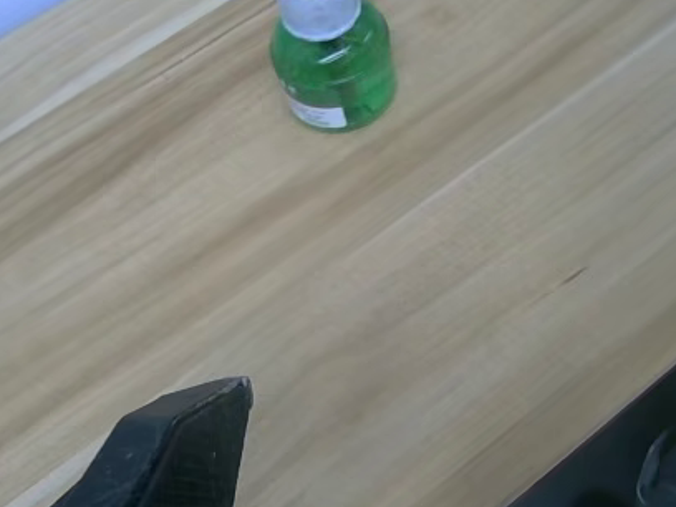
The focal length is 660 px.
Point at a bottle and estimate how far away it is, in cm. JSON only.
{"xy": [330, 47], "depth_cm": 22.4}
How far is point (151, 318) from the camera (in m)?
0.24
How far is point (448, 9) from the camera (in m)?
0.28
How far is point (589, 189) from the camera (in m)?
0.24
